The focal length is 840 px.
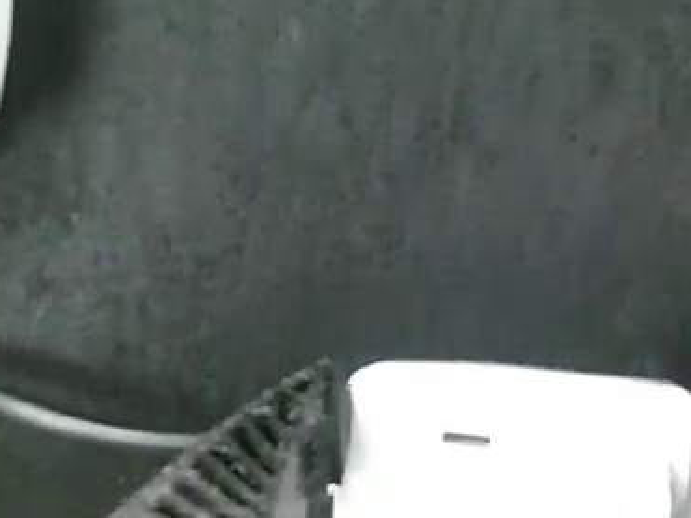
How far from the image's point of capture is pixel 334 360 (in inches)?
5.04

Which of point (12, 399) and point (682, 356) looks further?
point (12, 399)

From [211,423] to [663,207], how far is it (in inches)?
2.98

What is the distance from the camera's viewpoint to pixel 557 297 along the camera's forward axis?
11.9 centimetres

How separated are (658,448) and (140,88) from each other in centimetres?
8.7

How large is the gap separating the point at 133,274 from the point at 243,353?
0.020 m

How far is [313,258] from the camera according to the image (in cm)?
12.5

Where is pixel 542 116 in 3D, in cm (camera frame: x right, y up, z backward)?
(2.7, 1.9, -11.4)

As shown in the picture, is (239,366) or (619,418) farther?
(239,366)

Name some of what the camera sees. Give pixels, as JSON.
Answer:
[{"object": "white outlet socket", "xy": [518, 490]}]

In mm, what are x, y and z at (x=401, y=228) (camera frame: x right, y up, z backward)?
(8, 4, -122)

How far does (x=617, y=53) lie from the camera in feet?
0.362

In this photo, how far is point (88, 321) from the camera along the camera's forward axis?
0.445 ft

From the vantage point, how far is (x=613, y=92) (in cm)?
11.1

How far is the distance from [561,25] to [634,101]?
0.014 metres

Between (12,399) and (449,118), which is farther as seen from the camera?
(12,399)

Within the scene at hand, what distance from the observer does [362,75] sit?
0.118 metres

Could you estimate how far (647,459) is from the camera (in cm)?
10.2
